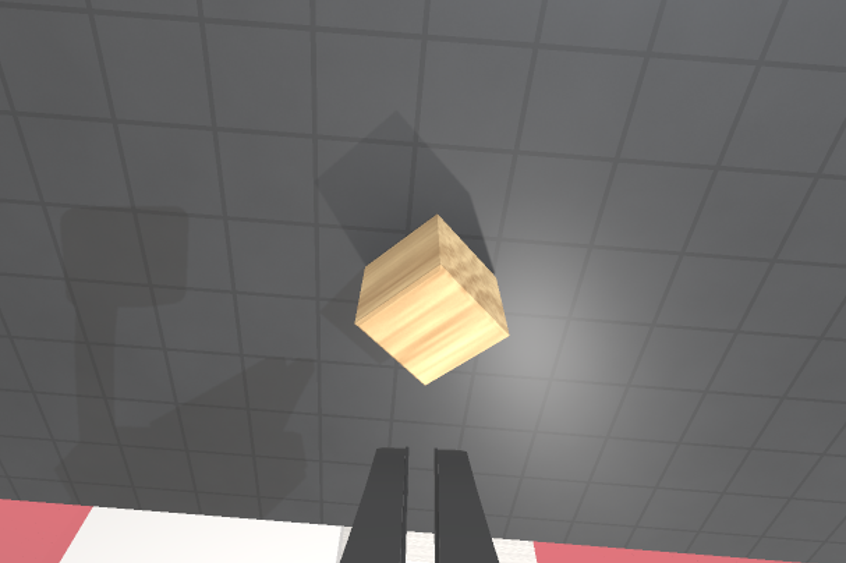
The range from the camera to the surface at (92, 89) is 0.191 m.
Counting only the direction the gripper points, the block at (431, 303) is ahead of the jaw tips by 0.068 m.
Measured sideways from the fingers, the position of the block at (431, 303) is 0.003 m to the right.
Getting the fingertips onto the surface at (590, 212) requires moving 0.070 m to the right, 0.010 m up and 0.111 m forward.
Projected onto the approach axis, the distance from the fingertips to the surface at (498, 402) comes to 0.108 m.
